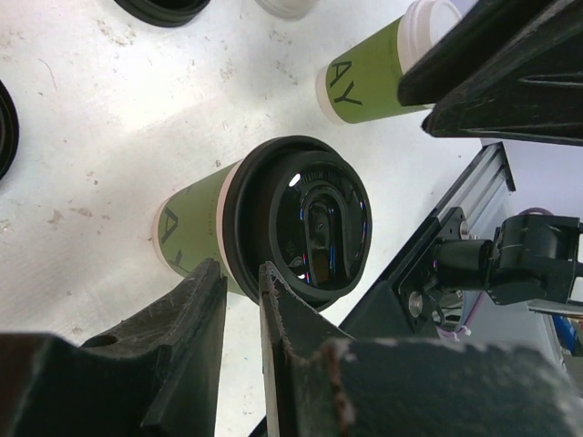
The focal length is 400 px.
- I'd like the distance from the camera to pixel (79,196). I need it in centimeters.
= 22.8
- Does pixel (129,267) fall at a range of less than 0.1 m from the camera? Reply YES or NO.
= NO
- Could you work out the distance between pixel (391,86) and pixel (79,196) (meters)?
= 0.251
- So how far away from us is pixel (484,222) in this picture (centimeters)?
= 64.6
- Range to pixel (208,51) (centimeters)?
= 30.3
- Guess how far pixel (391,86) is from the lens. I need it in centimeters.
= 33.1
